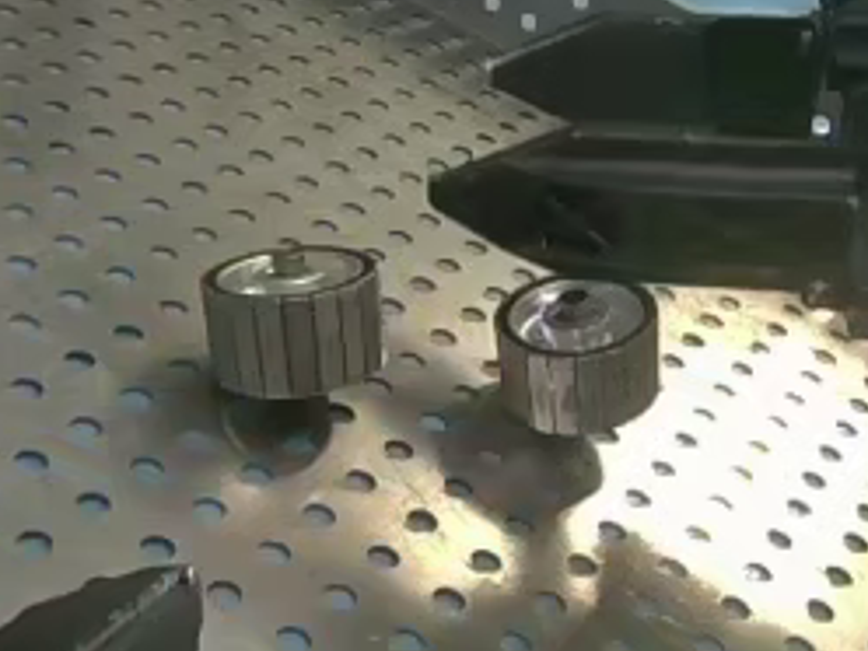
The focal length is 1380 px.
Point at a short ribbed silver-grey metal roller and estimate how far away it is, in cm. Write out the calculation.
Position in the image: (292, 316)
Opposite edges: (208, 322), (379, 322)
Size in pixels = 379 - 208 = 171 px
True size ≈ 3.3 cm
Depth = focal length × true size / size in pixels = 1380 × 3.3 / 171 = 26.6 cm
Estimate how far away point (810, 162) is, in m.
0.24
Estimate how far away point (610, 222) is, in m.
0.26
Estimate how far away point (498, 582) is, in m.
0.26
